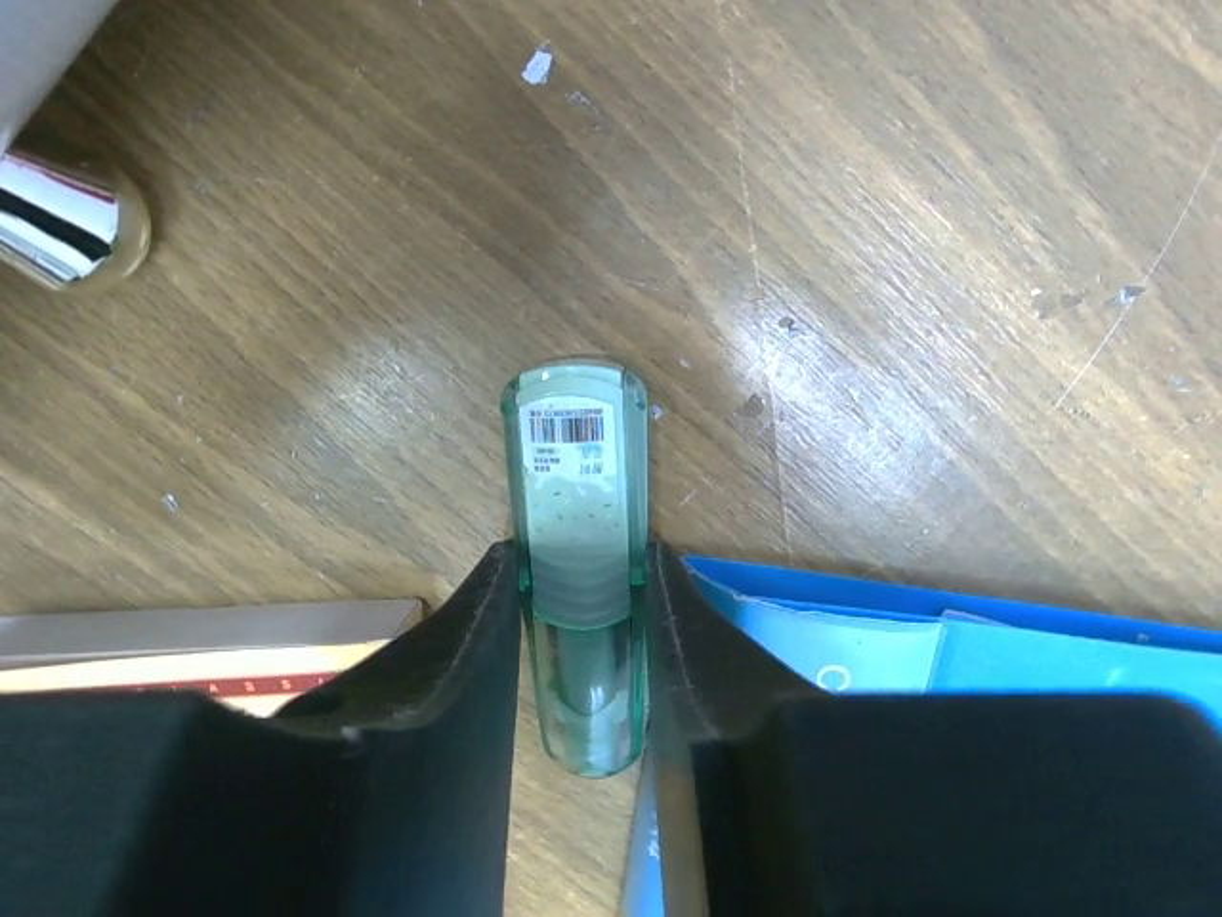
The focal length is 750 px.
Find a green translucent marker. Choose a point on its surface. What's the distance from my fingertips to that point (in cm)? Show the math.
Where the fingertips would meet: at (585, 561), depth ≈ 14.9 cm
Green translucent marker: at (575, 411), depth ≈ 13.2 cm
Forward = object depth - fingertip depth = 13.2 - 14.9 = -1.7 cm
Right of the fingertips ≈ -0.1 cm
Down from the fingertips ≈ -2.9 cm
Straight-line distance = √(forward² + right² + down²) = √((-1.7)² + (-0.1)² + (-2.9)²) = 3.4 cm
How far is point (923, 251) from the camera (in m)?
0.135
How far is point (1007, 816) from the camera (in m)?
0.030
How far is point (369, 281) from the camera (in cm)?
14.2
